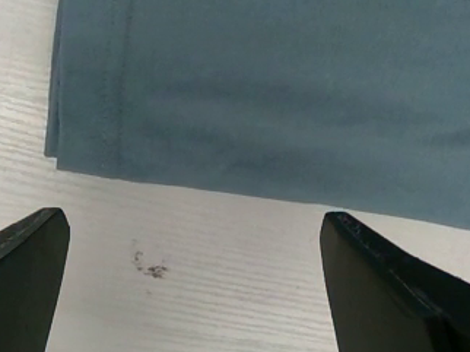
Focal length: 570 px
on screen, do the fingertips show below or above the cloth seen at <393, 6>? below
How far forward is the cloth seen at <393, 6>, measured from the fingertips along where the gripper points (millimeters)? 96
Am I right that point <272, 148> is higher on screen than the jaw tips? yes
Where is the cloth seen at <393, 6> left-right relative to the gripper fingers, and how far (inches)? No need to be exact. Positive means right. 3
